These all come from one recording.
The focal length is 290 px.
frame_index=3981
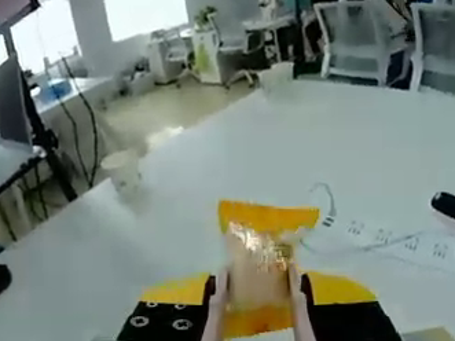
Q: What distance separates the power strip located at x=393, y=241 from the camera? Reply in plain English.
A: Depth: 341mm.
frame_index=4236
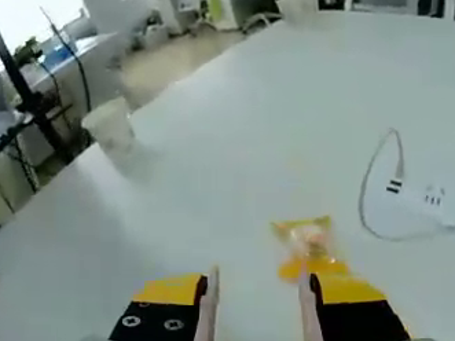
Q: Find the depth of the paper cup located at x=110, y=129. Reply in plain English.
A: Depth: 402mm.
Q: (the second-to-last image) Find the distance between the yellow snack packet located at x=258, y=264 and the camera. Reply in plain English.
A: I'd estimate 129mm.
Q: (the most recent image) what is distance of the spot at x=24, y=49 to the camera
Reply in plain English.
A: It's 1928mm away.
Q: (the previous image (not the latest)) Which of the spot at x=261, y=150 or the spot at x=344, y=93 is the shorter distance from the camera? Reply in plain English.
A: The spot at x=261, y=150 sits closer.
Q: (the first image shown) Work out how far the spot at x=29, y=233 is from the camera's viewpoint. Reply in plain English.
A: Depth: 530mm.
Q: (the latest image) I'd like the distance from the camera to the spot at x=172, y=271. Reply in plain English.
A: Close to 271mm.
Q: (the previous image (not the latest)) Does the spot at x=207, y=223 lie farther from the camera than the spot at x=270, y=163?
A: Nope
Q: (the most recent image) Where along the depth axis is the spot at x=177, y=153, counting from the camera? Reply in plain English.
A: About 416mm.
